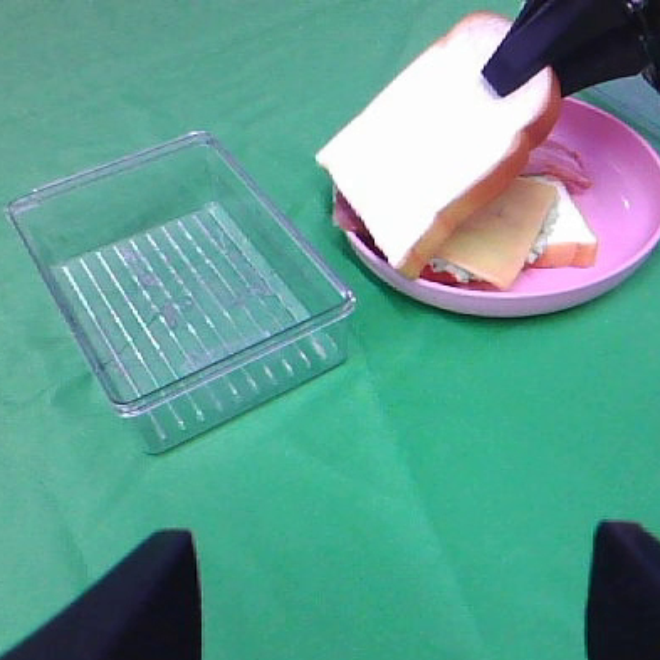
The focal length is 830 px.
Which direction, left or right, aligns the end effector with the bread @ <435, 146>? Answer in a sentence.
From the hand's current position, the bread @ <435, 146> is to the right.

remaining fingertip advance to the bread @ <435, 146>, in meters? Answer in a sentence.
The forward offset of the bread @ <435, 146> from the gripper's fingertips along the gripper's axis is 0.368 m.

